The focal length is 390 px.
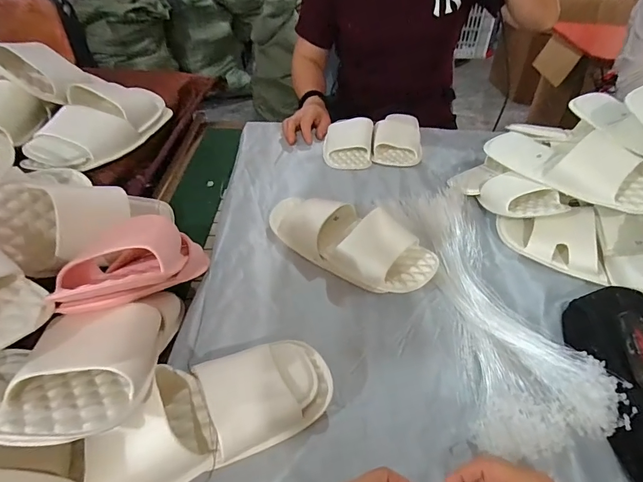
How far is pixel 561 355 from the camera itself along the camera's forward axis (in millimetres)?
395

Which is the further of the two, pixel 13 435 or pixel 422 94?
pixel 422 94

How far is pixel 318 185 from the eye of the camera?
2.331 feet

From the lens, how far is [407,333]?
0.47m

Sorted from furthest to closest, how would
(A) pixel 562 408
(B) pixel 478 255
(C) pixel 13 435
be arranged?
(B) pixel 478 255 → (A) pixel 562 408 → (C) pixel 13 435

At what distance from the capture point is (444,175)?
739 millimetres

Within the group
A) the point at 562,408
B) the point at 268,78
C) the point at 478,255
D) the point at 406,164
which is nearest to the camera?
the point at 562,408

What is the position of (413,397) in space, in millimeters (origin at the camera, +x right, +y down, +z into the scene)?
(99, 167, 413)

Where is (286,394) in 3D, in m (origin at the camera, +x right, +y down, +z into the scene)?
(-0.032, 0.146, 0.378)

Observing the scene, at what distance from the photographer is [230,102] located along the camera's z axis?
2.54 meters

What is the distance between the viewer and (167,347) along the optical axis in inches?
17.65

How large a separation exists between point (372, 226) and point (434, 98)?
0.69 metres

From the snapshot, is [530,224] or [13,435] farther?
[530,224]

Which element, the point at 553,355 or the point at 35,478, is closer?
the point at 35,478

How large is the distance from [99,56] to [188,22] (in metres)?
0.55

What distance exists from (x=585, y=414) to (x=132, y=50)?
2381 mm

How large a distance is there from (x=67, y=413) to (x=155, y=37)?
233.1cm

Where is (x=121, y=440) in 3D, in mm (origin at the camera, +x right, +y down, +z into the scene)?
(-156, 158, 326)

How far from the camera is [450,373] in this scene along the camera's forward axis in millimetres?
429

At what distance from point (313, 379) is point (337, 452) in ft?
0.23

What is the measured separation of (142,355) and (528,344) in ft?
1.27

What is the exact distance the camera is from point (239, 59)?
262.9 cm

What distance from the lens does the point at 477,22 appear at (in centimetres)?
175.8
